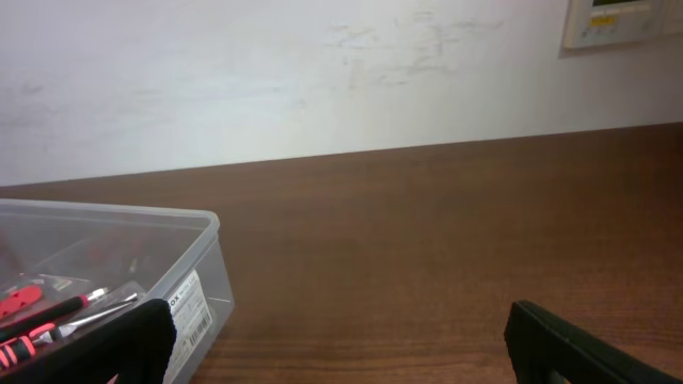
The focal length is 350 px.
[request] how much left or right till im lined up with the container @ (79, 246)
A rough figure will do. Say it as you would aloud.
[reply] Twenty-seven centimetres left.
[request] In gripper-forward terms, how far away is the container @ (79, 246) from the tips? A rough figure will do. Say it as you would aloud.
[reply] Twenty-three centimetres.
